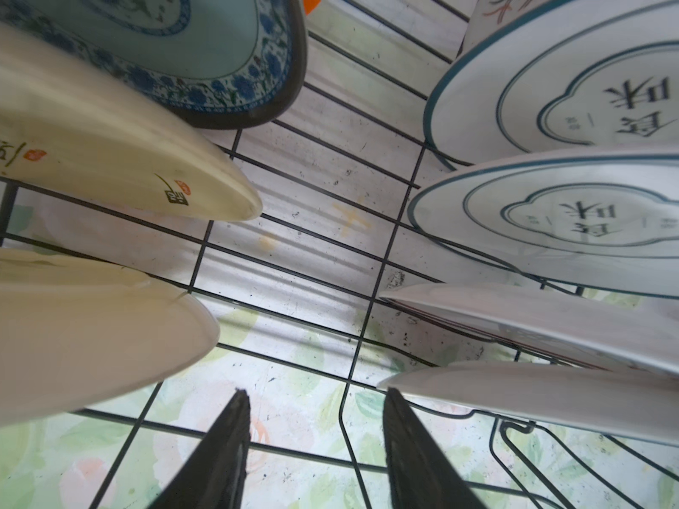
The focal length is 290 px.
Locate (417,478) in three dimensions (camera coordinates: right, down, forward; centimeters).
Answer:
(1.8, 5.0, 7.2)

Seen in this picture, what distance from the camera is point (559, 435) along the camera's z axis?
0.974 feet

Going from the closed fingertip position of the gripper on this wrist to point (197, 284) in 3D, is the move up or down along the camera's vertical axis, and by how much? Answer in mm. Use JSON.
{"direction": "up", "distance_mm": 29}

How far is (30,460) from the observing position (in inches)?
6.73

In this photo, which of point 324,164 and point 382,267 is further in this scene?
point 382,267

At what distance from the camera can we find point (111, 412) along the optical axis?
0.593 ft

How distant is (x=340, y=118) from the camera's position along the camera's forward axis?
19.8 centimetres

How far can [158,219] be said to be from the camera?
174mm

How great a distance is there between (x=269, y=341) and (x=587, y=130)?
211 millimetres

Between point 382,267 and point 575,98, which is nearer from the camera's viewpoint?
point 575,98

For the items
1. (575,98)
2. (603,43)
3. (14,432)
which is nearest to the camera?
(603,43)

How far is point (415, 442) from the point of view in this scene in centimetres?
7.4

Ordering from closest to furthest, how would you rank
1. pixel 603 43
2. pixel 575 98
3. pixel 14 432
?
pixel 603 43
pixel 575 98
pixel 14 432

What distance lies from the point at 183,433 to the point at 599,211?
266mm

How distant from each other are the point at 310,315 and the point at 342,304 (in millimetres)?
25

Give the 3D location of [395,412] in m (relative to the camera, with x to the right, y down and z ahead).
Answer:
(0.016, 0.043, 0.087)

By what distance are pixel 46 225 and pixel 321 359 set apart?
19.4 cm

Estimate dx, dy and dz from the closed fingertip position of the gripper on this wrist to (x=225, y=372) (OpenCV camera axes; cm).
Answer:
(-7.3, 2.9, 10.3)

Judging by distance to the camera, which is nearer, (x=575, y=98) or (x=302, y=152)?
(x=575, y=98)

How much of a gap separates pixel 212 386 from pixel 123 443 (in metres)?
0.066

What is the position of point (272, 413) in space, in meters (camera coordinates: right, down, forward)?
(-0.051, 0.110, 0.212)

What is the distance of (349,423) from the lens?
23.1cm

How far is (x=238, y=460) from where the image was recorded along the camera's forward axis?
0.072 m

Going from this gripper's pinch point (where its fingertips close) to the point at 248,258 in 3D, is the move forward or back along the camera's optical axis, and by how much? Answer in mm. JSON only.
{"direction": "forward", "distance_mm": 96}

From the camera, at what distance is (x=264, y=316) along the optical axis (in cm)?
20.1

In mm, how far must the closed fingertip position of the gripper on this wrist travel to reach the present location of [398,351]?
130

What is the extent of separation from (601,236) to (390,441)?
145 mm
